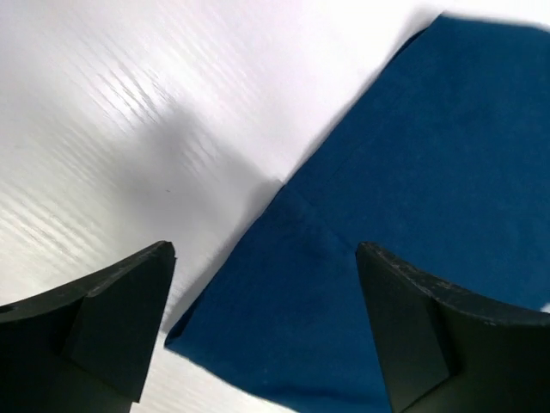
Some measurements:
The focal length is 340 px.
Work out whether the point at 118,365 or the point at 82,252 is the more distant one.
point at 82,252
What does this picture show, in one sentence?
It shows a close view of a dark blue cloth on a whitish surface, with two black gripper fingers at the bottom of the frame.
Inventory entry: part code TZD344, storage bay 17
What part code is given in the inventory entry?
TZD344
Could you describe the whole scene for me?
A dark blue piece of fabric lies on a pale, smooth surface that has faint streaks and soft shadows. Two black gripper fingers reach in from the lower left and lower right, with the fabric partly between and behind them.
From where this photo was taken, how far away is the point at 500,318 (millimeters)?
61
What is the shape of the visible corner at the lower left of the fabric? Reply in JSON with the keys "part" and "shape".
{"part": "lower left corner of the fabric", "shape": "slightly rounded corner"}
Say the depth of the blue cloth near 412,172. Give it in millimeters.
221
